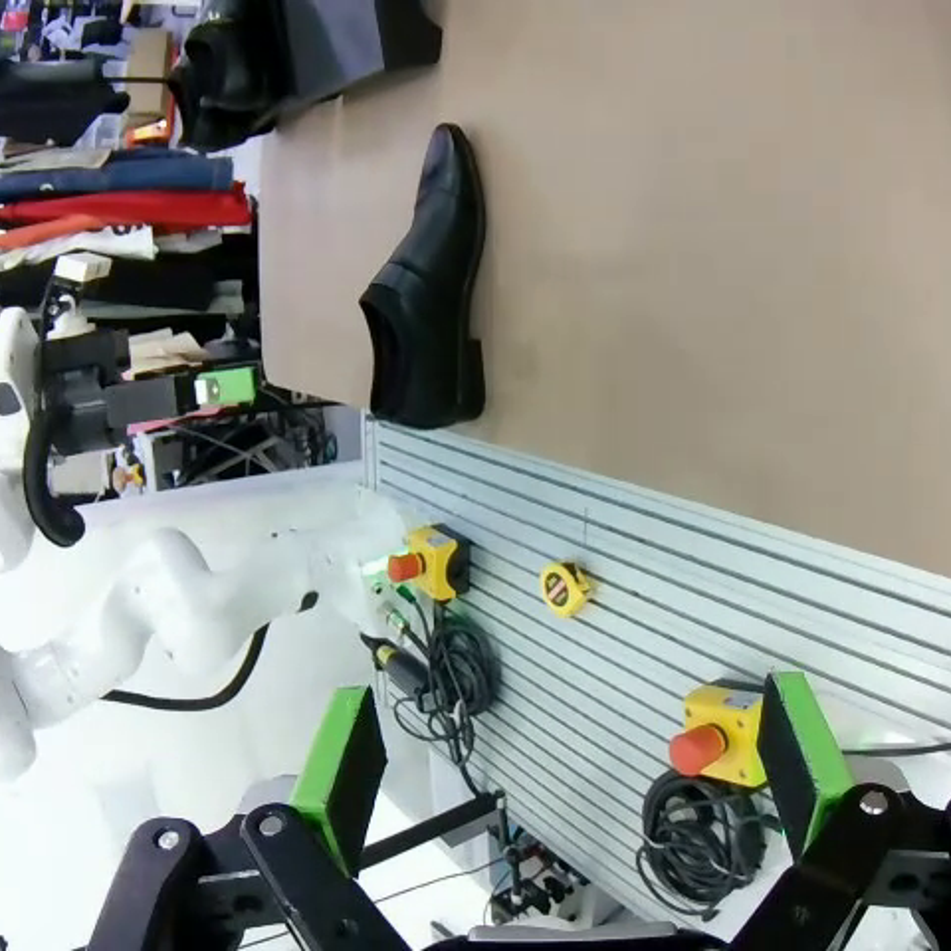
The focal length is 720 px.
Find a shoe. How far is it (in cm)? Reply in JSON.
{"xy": [428, 361], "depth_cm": 58.2}
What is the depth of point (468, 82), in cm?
58.4
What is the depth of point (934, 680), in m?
0.50
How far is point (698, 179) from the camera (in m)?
0.43
